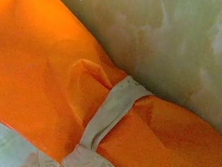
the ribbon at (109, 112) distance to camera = 4.9 in
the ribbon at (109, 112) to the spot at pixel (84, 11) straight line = 2.4 in
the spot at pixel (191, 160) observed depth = 4.5 in
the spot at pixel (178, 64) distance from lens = 5.4 in
